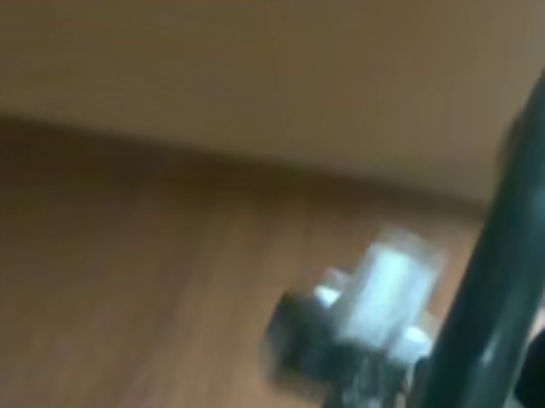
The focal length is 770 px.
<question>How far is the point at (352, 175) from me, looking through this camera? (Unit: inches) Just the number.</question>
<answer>39.3</answer>
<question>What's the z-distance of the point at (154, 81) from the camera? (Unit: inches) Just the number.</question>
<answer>38.0</answer>
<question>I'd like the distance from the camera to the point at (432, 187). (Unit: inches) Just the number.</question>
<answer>39.1</answer>
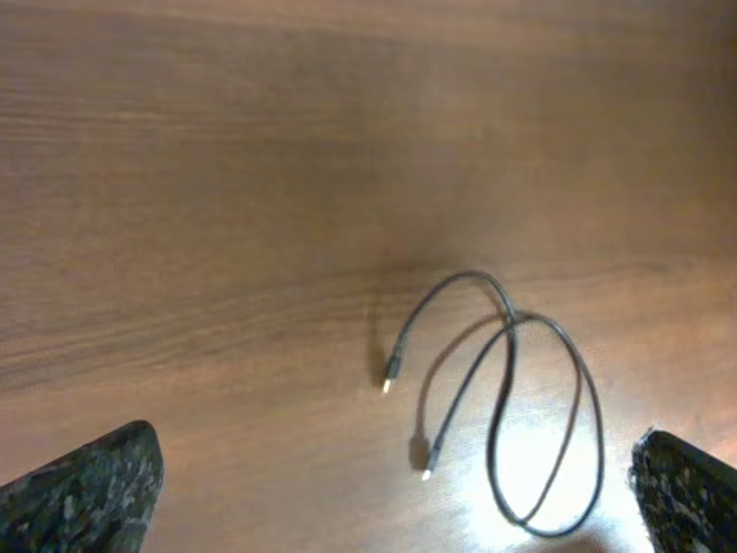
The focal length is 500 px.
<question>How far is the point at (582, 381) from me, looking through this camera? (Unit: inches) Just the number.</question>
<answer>20.1</answer>
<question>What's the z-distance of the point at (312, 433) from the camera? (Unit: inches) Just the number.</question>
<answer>16.0</answer>
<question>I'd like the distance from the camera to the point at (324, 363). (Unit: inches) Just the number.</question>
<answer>16.5</answer>
